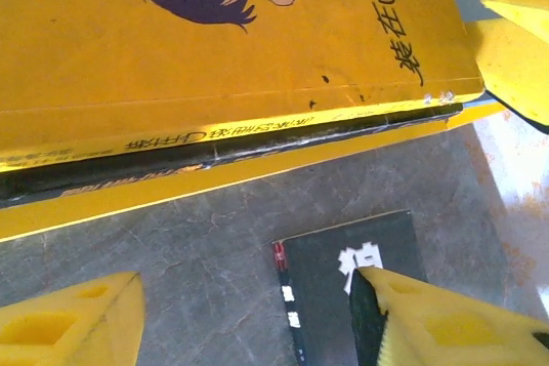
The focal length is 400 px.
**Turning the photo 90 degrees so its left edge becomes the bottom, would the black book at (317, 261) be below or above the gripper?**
Above

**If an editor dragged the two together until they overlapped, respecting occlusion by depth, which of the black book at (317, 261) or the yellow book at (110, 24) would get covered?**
The black book

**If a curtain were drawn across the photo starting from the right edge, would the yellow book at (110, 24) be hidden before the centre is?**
No

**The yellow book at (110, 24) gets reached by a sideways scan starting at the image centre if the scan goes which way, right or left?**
Left

